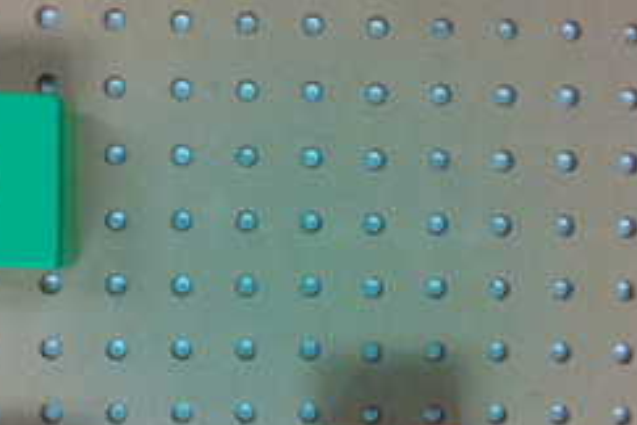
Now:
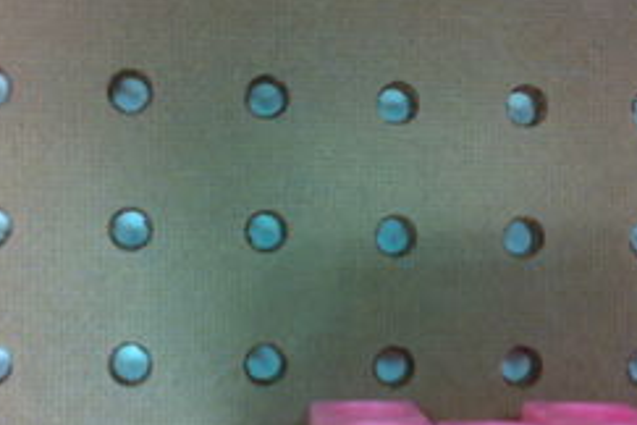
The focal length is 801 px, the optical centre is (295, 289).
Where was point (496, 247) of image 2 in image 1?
[422, 357]
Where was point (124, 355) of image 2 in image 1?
[242, 408]
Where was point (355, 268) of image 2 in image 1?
[352, 367]
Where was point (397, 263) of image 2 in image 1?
[373, 365]
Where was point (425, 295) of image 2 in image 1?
[387, 380]
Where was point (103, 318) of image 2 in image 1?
[233, 391]
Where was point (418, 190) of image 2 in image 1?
[383, 329]
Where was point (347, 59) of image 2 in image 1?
[349, 267]
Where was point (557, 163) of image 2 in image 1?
[452, 316]
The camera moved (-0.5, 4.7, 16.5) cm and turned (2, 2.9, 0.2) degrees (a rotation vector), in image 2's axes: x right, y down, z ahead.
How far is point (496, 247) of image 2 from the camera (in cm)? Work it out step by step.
Match in image 1: (422, 357)
Lens distortion: small
Without the rotation = (422, 357) rotated by (-2, -2.9, -0.2) degrees = (381, 384)
Parallax in y = 384 − 247 = 137 px
Pixels from centre = 384 − 289 = 95 px
Depth = (focal length × move down − pixels from centre × move ahead) ÷ parallax = (801 × 4.7 − 95 × 16.5) ÷ 137 = (3764.7 − 1567.5) ÷ 137 = 2197.2 ÷ 137 = 16.0 cm
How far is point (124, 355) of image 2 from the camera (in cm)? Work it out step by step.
Match in image 1: (242, 408)
Lens distortion: small
Without the rotation = (242, 408) rotated by (-2, -2.9, -0.2) degrees = (201, 438)
Parallax in y = 438 − 355 = 83 px
Pixels from centre = 438 − 289 = 149 px
Depth = (focal length × move down − pixels from centre × move ahead) ÷ parallax = (801 × 4.7 − 149 × 16.5) ÷ 83 = (3764.7 − 2458.5) ÷ 83 = 1306.2 ÷ 83 = 15.7 cm
